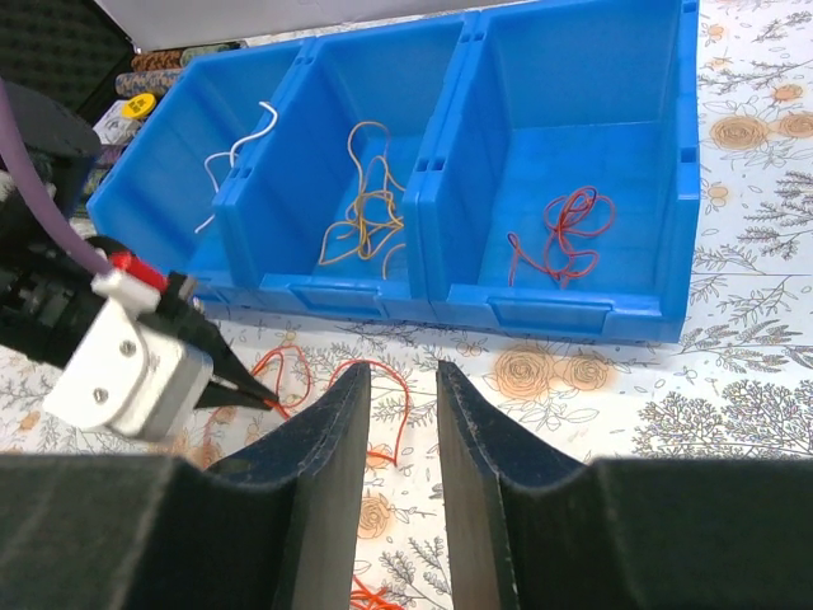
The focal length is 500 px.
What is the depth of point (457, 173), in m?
0.331
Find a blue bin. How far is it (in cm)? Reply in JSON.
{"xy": [577, 95], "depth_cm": 41.9}
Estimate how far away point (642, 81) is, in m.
0.394
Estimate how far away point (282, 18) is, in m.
0.709
